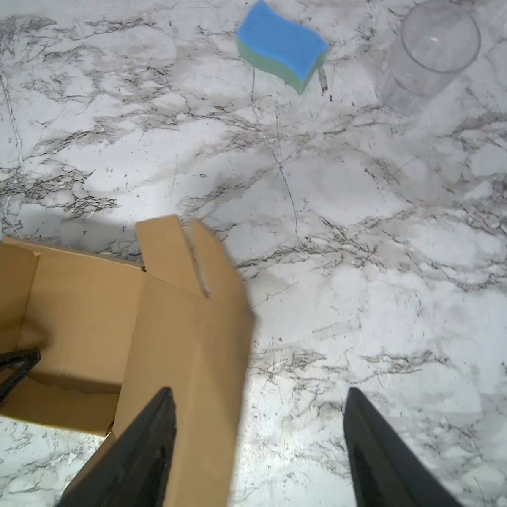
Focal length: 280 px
(1) Along the approach axis only, how far from the fingertips to the green underside in millimetres?
Solution: Estimated 373 millimetres.
(2) tell me up or down in the wrist image to point at the green underside
Solution: Direction: up.
(3) The gripper must shift which way to line up with the green underside, left or right?
Solution: Right, as far as I can tell.
